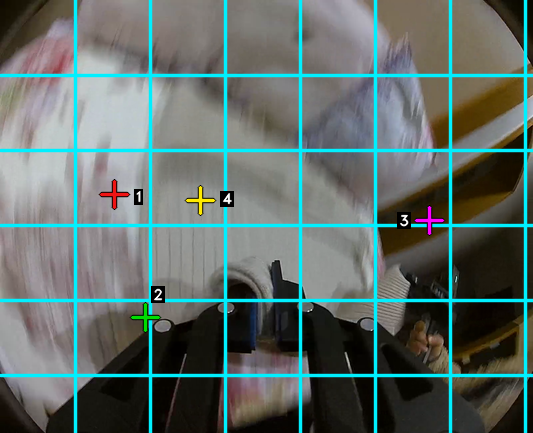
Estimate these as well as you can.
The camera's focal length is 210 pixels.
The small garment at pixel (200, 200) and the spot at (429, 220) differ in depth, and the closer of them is the small garment at pixel (200, 200).
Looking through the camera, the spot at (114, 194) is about 6 inches away.
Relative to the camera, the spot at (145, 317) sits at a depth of 5 inches.
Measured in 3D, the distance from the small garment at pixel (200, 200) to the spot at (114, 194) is 4 inches.
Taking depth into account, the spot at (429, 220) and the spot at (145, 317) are 83 inches apart.
